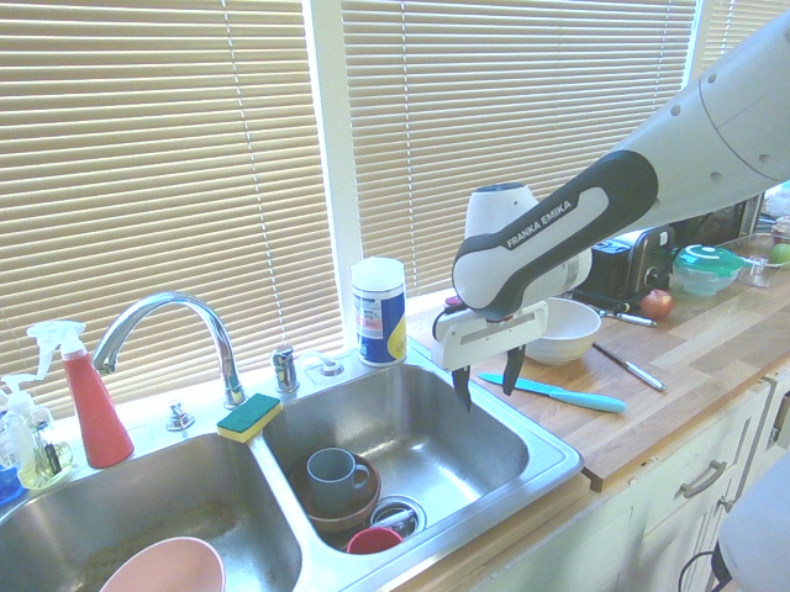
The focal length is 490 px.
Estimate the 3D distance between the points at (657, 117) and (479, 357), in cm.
40.6
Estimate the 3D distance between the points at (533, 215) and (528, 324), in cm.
30.8
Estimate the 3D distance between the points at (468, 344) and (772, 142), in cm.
42.7
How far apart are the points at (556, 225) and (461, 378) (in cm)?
33.8
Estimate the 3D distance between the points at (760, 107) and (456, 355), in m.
0.449
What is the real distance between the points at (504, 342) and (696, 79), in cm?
42.9
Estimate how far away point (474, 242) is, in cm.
54.8
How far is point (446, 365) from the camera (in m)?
0.696
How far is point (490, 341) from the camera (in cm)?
72.2
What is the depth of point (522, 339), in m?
0.755
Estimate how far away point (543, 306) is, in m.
0.740
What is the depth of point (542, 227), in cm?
47.1
